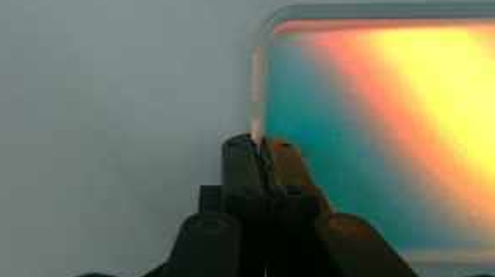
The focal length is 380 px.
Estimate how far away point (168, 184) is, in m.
0.116
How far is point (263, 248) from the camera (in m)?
0.077
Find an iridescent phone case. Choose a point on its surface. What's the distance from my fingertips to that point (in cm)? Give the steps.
Where the fingertips would meet: pixel (254, 165), depth ≈ 11.2 cm
Iridescent phone case: pixel (428, 97), depth ≈ 10.7 cm
Ahead = object depth - fingertip depth = 10.7 - 11.2 = -0.5 cm
Right of the fingertips ≈ 4.9 cm
Down from the fingertips ≈ -1.9 cm
Distance = √(ahead² + right² + down²) = √((-0.5)² + 4.9² + (-1.9)²) = 5.3 cm
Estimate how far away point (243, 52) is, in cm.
11.1
